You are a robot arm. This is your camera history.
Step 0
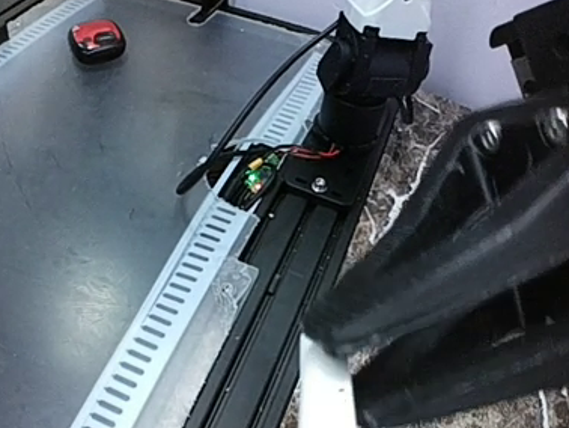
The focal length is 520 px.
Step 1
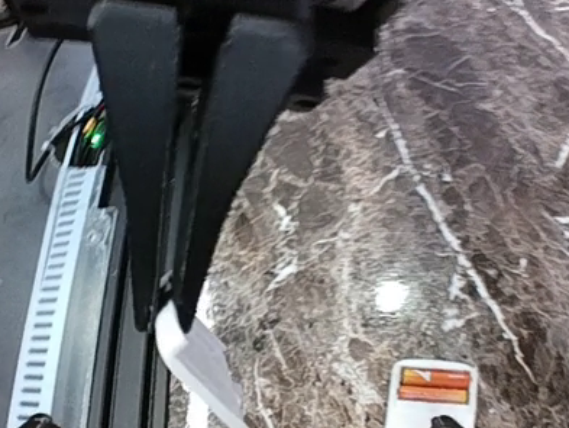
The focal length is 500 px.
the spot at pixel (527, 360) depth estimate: 12 in
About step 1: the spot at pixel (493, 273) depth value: 13 in
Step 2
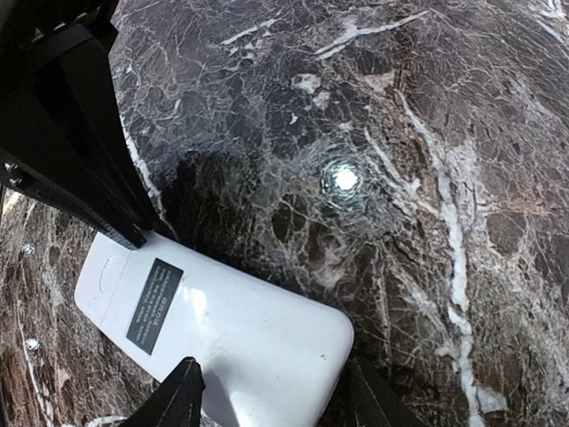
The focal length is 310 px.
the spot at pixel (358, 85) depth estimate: 5 in
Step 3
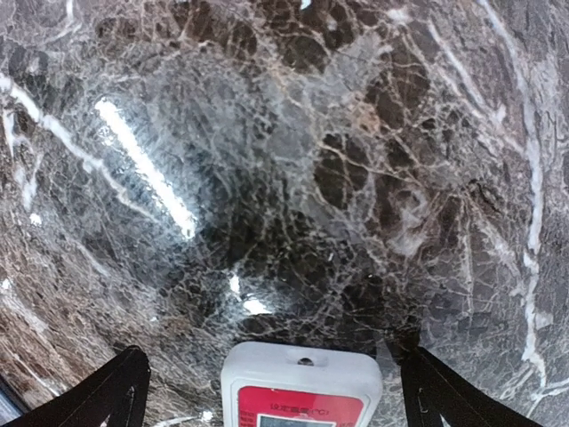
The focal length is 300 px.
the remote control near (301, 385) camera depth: 3 in
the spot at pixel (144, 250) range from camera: 4 in
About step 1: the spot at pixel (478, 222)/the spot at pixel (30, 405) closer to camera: The spot at pixel (30, 405)
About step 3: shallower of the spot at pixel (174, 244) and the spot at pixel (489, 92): The spot at pixel (489, 92)
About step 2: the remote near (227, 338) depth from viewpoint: 4 in
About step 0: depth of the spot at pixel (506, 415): 14 in
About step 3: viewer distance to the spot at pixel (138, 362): 3 in
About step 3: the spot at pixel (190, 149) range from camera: 3 in
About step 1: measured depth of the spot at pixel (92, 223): 16 in
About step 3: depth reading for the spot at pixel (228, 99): 3 in
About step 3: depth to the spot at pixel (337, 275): 3 in
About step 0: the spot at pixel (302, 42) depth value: 26 in
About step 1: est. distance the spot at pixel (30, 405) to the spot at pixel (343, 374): 9 in
